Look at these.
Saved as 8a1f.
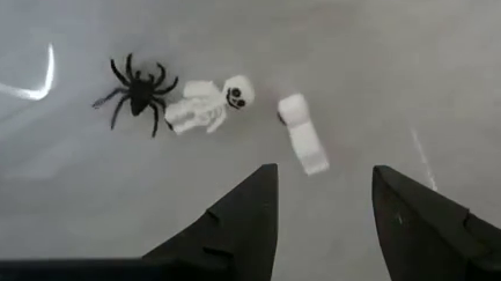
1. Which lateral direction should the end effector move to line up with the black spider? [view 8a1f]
Left.
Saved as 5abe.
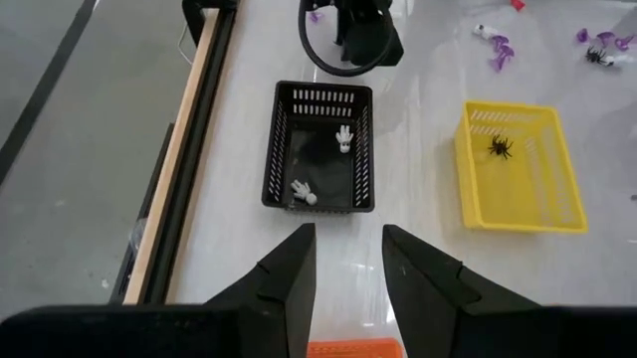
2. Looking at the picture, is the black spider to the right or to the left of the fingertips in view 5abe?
Right.
